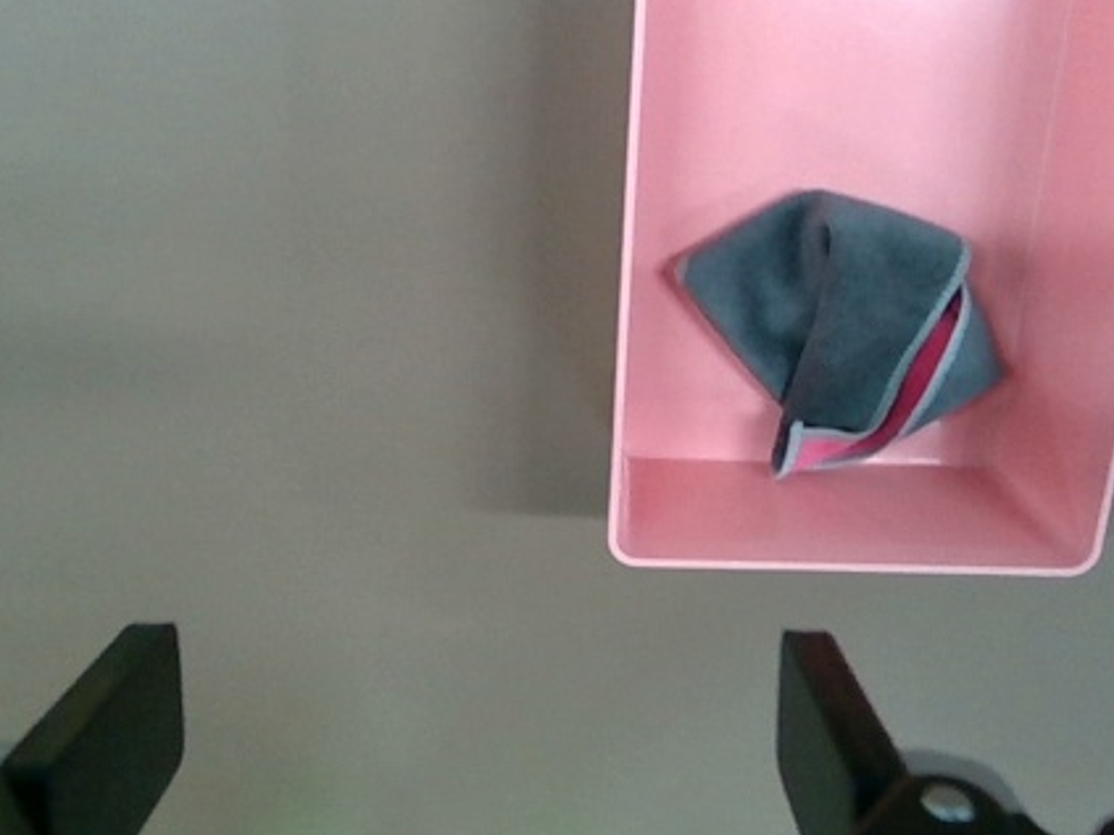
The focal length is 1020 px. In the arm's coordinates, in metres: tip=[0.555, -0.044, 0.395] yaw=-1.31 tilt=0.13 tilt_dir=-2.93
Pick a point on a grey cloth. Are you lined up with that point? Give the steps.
Grey cloth: at (828, 291)
Spot straight below the gripper: (533, 212)
Error right in the image ≈ 0.154 m
Error up in the image ≈ -0.038 m
Image right, in the arm's axes = (cos(yaw), sin(yaw)) = (cos(-1.31), sin(-1.31)) = (0.258, -0.966)
Image up, in the arm's axes = (-sin(yaw), cos(yaw)) = (0.966, 0.258)
Move = error right * image right + error up * image up = 0.154 * (0.258, -0.966) + (-0.038) * (0.966, 0.258) = (0.003, -0.159) m
Goal = tip + move = (0.555, -0.044) + (0.003, -0.159) = (0.558, -0.203) m
Distance to move = sqrt(0.003^2 + (-0.159)^2) = 0.159 m
Lined up (within 0.02 m)? 0.159 >= 0.02, so no
